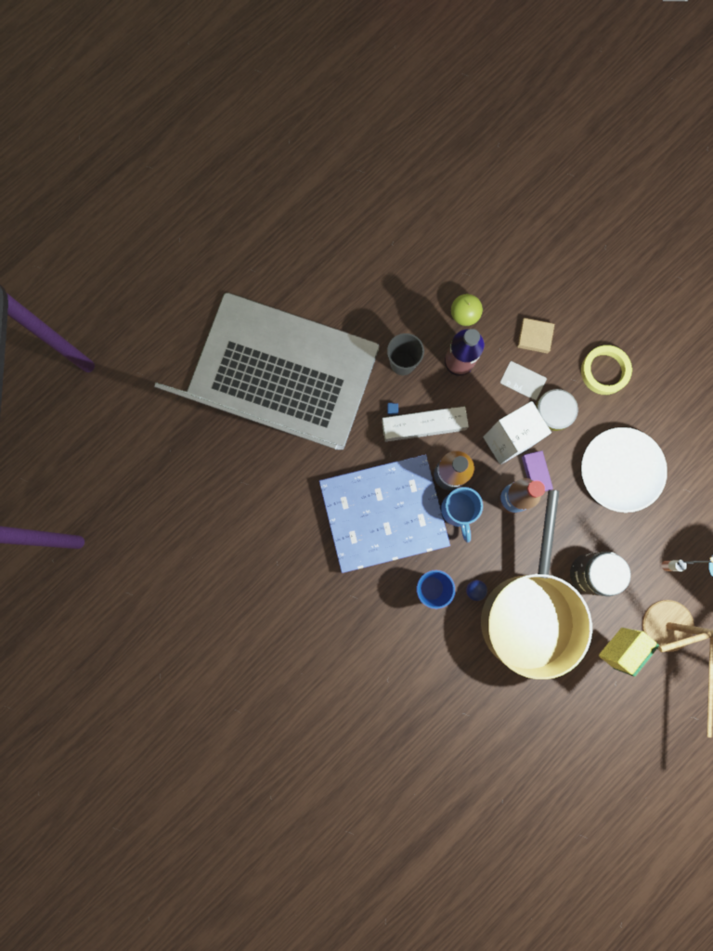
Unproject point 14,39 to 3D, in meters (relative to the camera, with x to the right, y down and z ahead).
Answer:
(-0.781, -0.995, 1.773)

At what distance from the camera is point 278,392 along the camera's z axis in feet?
5.463

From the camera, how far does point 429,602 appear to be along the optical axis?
1583 mm

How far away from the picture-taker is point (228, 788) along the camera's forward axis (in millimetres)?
1580

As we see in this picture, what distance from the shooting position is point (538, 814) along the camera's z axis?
5.173 feet

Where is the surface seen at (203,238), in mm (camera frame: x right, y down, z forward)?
(-338, -525, 1719)

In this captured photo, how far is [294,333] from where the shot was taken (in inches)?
66.21

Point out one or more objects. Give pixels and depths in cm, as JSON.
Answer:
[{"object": "box", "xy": [536, 335], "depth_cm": 167.4}, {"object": "bowl", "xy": [624, 470], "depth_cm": 165.8}]

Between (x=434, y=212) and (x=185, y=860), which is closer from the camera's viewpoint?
(x=185, y=860)

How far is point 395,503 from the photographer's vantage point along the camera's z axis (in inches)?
63.89

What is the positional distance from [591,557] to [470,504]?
10.65 inches

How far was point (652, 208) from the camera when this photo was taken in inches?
68.20

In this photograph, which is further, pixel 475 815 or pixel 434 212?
pixel 434 212

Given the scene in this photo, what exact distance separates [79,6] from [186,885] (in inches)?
76.17

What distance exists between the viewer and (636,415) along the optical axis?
167.6 cm

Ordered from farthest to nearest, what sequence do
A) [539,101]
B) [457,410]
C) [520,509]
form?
[539,101]
[457,410]
[520,509]

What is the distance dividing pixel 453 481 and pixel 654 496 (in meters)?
0.443

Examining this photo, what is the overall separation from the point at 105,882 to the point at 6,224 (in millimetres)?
1408
